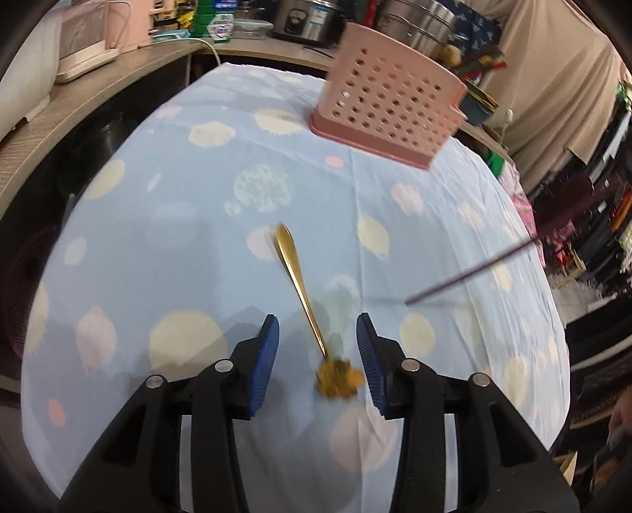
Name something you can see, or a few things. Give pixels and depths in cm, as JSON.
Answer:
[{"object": "gold spoon", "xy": [301, 292], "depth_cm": 15.4}, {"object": "blue dotted tablecloth", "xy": [177, 236], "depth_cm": 14.7}]

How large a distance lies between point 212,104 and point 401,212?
259 mm

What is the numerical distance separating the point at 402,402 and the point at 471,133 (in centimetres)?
82.6

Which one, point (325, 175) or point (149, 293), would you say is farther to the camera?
point (325, 175)

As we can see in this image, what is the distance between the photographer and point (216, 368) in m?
0.073

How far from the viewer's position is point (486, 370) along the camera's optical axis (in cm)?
16.3

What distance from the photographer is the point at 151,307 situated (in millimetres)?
117

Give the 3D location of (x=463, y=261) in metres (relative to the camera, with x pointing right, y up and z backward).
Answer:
(0.156, -0.005, -0.225)

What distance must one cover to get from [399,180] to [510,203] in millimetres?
363

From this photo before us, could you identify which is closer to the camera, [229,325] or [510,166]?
[229,325]

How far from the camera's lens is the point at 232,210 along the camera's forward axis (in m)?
0.171

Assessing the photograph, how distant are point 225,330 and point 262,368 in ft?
0.174

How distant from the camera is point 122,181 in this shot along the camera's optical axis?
15.2 centimetres

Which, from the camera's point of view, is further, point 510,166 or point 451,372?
point 510,166

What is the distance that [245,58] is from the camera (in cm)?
44.2

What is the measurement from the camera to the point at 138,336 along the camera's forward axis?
0.106 meters

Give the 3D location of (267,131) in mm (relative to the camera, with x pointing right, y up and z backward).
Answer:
(-53, 134, -234)

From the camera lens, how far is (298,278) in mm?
159
